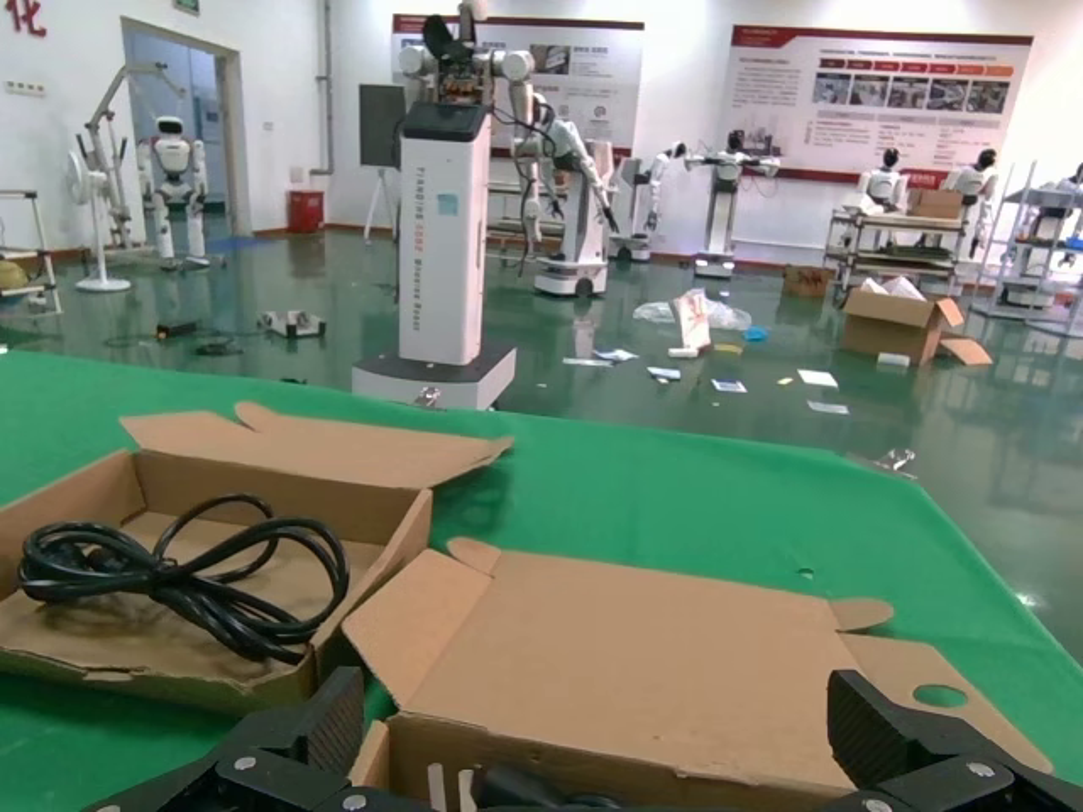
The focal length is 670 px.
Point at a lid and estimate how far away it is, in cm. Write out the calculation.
Position in the image: (329, 449)
Endpoints: (122, 418), (478, 467)
Apparent size = √((478 − 122)² + (467 − 418)²) = 359 px
Physical size ≈ 30.6 cm
Distance from the camera = focal length × physical size ÷ apparent size = 670 × 30.6 ÷ 359 = 57.1 cm
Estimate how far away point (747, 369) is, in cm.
405.2
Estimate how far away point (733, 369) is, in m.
4.028
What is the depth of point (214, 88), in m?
6.191
